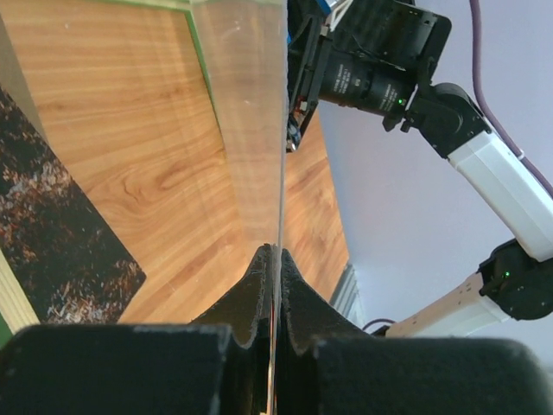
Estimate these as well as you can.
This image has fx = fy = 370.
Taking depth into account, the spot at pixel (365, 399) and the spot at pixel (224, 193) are 0.434 meters apart.
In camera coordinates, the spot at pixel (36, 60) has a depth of 0.261 meters.
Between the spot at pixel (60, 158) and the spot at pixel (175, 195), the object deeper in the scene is the spot at pixel (175, 195).
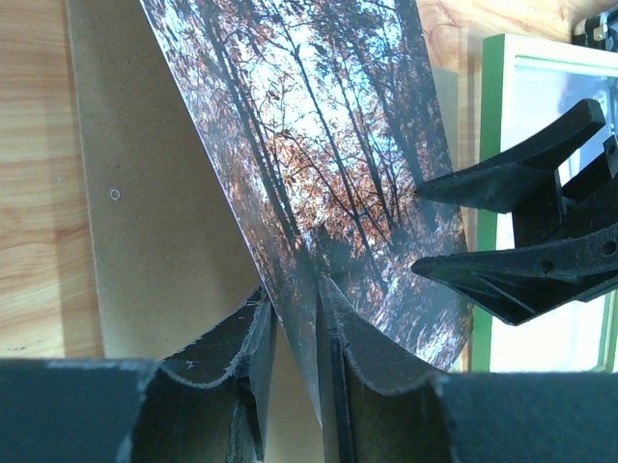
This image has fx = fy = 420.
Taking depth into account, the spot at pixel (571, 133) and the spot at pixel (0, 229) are 0.304 meters apart.
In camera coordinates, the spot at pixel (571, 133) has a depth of 0.259 meters.
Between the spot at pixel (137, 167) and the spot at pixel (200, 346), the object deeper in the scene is the spot at pixel (137, 167).
